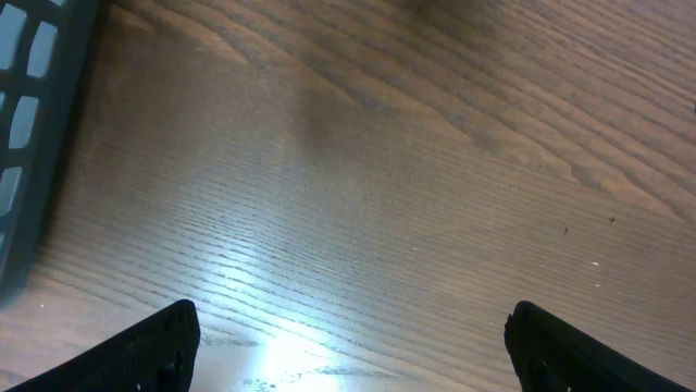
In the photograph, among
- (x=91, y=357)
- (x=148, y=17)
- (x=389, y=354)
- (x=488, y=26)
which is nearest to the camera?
(x=91, y=357)

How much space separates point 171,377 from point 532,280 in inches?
10.19

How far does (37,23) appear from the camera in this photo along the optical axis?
7.00 inches

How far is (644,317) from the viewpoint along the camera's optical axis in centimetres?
28.3

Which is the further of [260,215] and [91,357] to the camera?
[260,215]

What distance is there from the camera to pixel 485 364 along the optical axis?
27.3 cm

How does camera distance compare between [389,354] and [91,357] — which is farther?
[389,354]

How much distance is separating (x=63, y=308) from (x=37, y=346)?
32 mm

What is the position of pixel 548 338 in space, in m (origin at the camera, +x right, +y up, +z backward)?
(0.043, -0.031, -0.076)

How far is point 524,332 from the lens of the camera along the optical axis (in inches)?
3.41

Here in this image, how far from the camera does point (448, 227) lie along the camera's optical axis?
25.6 centimetres

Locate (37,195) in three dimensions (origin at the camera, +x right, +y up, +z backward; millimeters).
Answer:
(-195, 1, -217)

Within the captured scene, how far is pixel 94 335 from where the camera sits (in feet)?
0.787

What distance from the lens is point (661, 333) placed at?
0.940 ft

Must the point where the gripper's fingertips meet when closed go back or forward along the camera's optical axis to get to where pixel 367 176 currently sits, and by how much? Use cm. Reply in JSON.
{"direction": "forward", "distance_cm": 15.0}

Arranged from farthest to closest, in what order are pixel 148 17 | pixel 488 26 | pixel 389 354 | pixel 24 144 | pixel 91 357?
pixel 389 354 → pixel 488 26 → pixel 148 17 → pixel 24 144 → pixel 91 357

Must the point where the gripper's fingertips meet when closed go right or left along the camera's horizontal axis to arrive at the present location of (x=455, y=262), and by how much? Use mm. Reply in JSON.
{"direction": "right", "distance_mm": 78}

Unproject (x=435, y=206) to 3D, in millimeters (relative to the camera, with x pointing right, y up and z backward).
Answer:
(61, -7, -253)

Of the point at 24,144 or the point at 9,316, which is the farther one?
the point at 9,316

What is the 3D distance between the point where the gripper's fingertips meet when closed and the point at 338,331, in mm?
175

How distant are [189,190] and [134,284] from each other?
0.249 ft

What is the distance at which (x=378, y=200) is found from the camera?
24.9cm

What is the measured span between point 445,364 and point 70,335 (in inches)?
10.55

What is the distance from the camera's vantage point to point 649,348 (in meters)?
0.287

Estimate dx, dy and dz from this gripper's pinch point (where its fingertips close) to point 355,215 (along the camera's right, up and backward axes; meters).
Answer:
(0.004, 0.021, -0.153)

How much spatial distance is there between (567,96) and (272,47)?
21.0 centimetres

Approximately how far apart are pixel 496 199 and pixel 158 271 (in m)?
0.243
